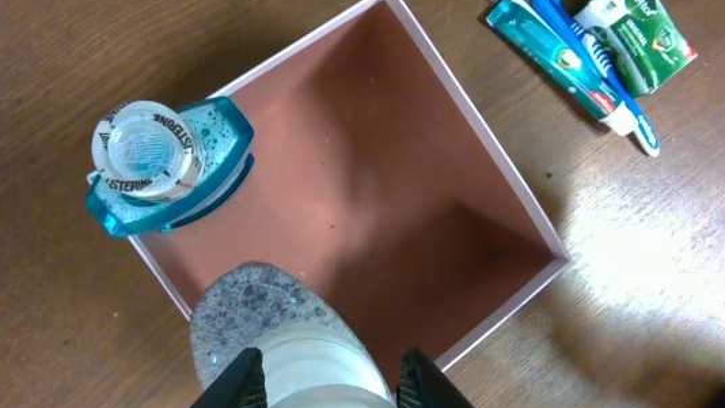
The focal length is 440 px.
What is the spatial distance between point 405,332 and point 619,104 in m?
0.245

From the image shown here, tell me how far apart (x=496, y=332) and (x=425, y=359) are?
288 millimetres

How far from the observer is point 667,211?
0.388 m

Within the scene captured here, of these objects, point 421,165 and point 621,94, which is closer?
point 421,165

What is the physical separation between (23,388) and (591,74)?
0.469 metres

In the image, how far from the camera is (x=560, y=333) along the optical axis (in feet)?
1.183

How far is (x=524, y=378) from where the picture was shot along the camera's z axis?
352mm

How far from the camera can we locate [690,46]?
1.194 feet

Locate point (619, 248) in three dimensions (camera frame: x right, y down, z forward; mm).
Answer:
(213, 37, 376)

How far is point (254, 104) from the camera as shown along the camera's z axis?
288 mm

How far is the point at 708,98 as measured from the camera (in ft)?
1.321

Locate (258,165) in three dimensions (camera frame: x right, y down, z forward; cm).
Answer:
(-7.6, -2.8, 31.7)

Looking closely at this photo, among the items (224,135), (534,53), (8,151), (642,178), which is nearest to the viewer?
(224,135)

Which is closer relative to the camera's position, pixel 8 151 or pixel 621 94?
pixel 8 151

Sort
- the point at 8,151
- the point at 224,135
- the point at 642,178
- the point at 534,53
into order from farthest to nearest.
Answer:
1. the point at 642,178
2. the point at 534,53
3. the point at 8,151
4. the point at 224,135

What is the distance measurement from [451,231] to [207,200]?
0.659 feet

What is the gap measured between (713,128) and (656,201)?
8.8cm

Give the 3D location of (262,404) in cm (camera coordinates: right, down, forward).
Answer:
(-2.0, 4.1, 8.7)

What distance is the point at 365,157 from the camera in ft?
1.091

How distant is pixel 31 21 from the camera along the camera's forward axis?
29.1 cm

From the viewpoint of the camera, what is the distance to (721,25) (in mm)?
410

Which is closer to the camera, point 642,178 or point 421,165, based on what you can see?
point 421,165

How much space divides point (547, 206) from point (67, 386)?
377 mm
